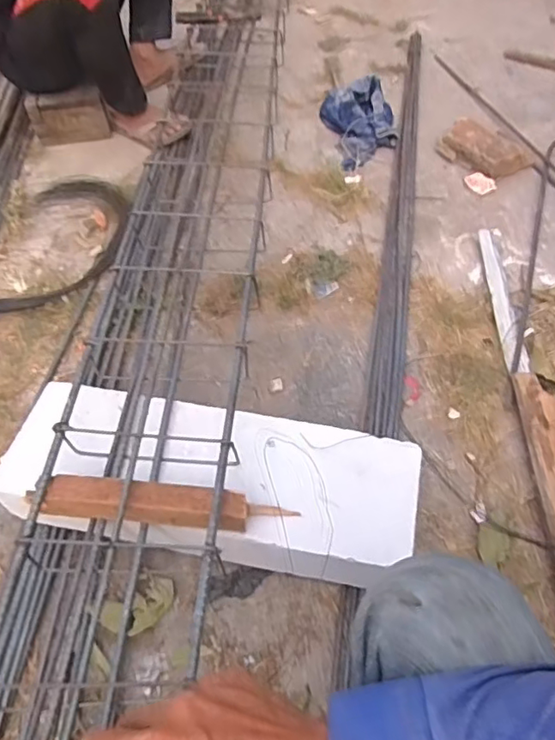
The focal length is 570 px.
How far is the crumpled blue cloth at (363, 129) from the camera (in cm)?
147.6
